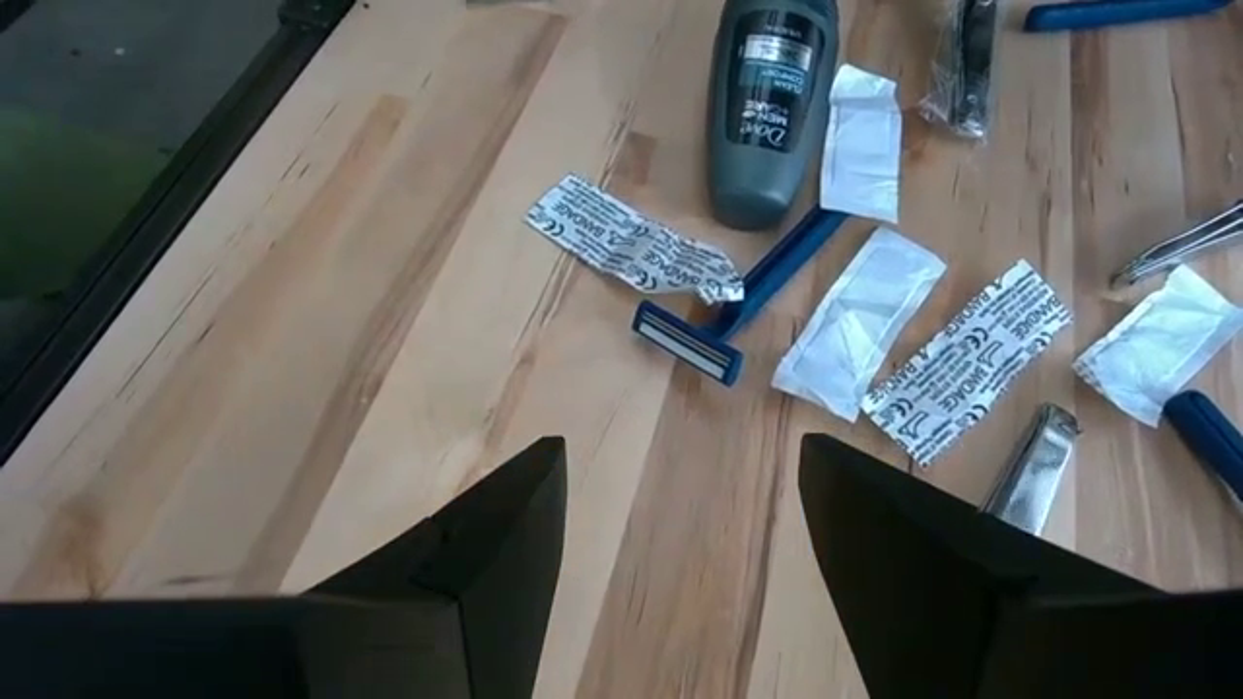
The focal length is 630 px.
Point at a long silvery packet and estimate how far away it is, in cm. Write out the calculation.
Position in the image: (882, 288)
Edges: (822, 301), (892, 343)
Size in pixels = sqrt((892 - 822)^2 + (343 - 301)^2) = 82 px
Actual size: about 2.7 cm
Distance = focal length * actual size / size in pixels = 630 * 2.7 / 82 = 20.7 cm
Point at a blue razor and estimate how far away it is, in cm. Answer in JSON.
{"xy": [692, 342], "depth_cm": 19.5}
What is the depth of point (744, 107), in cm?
22.2
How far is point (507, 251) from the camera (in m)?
0.225
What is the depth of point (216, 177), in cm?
23.4
